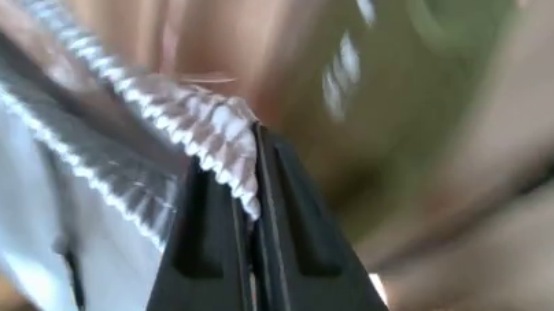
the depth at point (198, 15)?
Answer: 75.1 centimeters
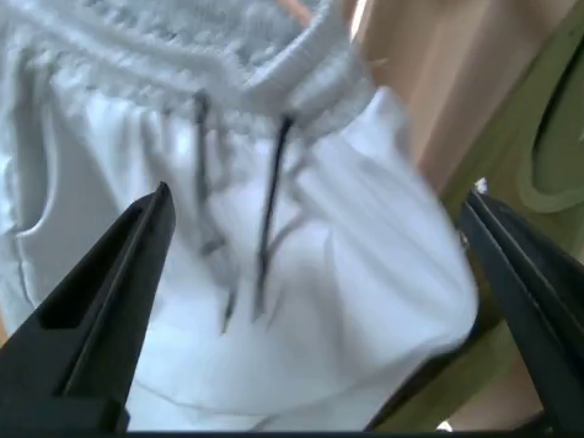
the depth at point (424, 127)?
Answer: 61.4 centimeters
